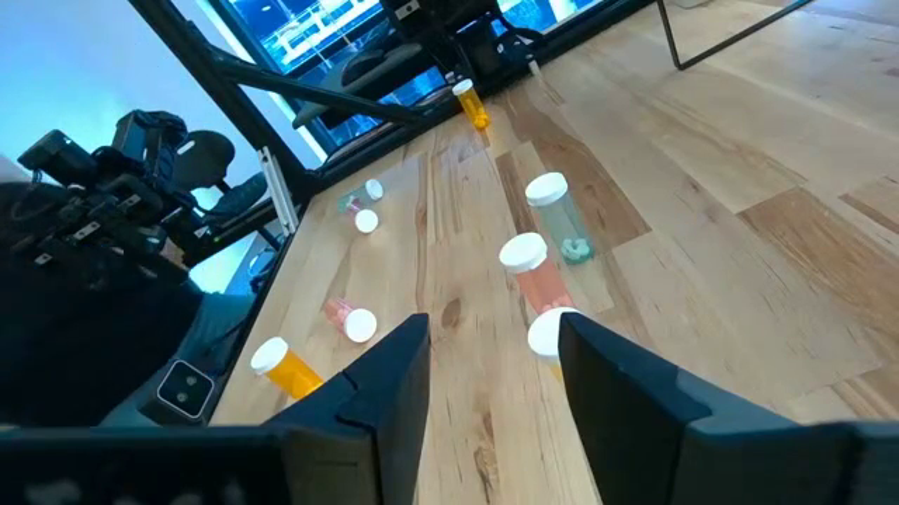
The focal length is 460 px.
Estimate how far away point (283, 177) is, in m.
0.732
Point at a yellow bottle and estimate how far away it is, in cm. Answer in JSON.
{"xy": [464, 90], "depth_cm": 57.6}
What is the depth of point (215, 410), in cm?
40.8
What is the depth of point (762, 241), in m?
0.249
